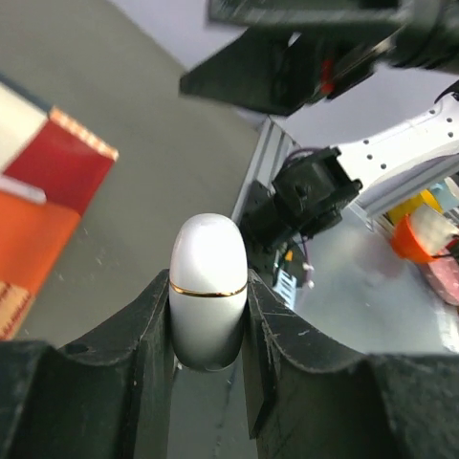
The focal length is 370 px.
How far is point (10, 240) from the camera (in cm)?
31.1
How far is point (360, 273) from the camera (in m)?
0.655
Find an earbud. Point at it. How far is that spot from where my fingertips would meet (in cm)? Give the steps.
Where the fingertips would meet: pixel (208, 278), depth ≈ 14.9 cm
Earbud: pixel (207, 272), depth ≈ 10.1 cm
Ahead = object depth - fingertip depth = 10.1 - 14.9 = -4.8 cm
Right of the fingertips ≈ 0.0 cm
Down from the fingertips ≈ -0.8 cm
Distance = √(ahead² + right² + down²) = √((-4.8)² + 0.0² + (-0.8)²) = 4.9 cm
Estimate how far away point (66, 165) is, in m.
0.382
